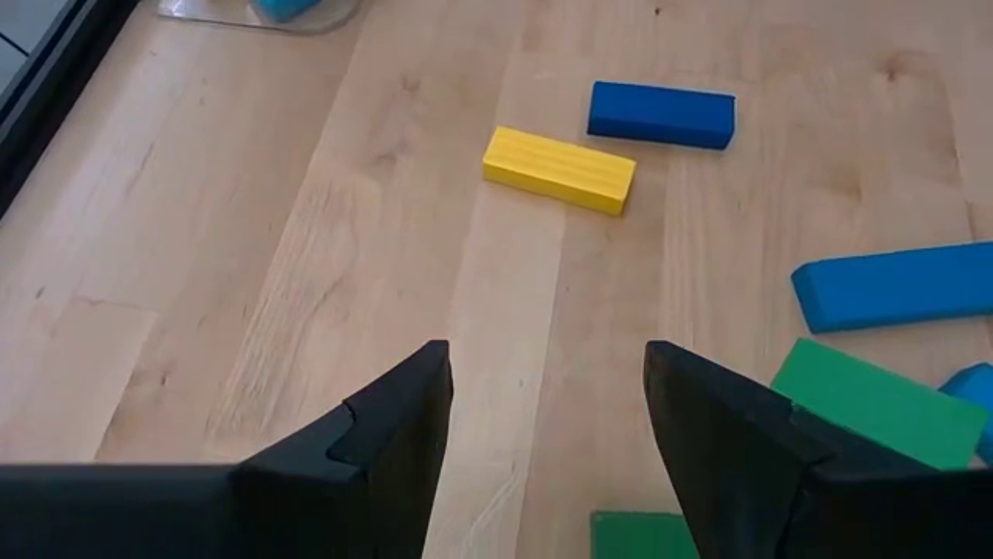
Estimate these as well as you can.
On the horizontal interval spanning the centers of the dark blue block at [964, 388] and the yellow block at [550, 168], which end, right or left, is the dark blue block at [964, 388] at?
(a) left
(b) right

b

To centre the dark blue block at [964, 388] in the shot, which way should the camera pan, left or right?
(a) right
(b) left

a

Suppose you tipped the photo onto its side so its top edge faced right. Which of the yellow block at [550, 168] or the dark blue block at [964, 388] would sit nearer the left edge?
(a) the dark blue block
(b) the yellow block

a

